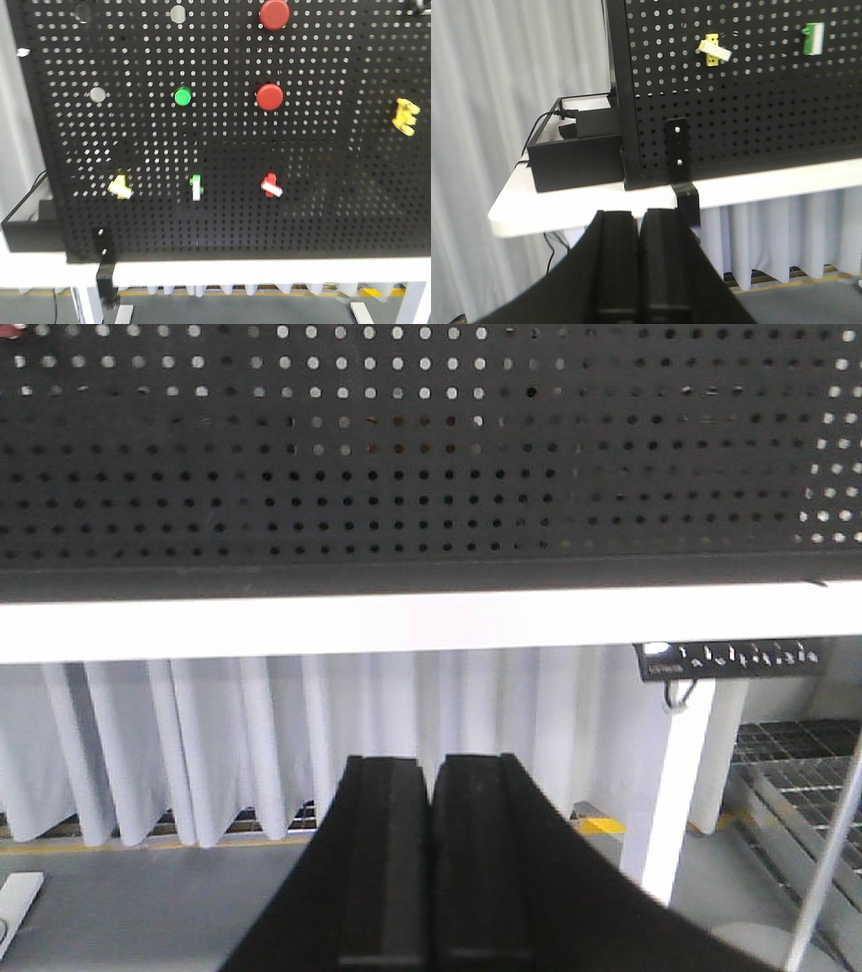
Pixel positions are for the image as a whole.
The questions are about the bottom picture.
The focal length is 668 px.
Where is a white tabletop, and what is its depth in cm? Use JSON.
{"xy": [406, 617], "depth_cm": 44.9}
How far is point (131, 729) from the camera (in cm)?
127.6
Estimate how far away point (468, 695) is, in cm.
130.9
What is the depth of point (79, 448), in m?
0.40
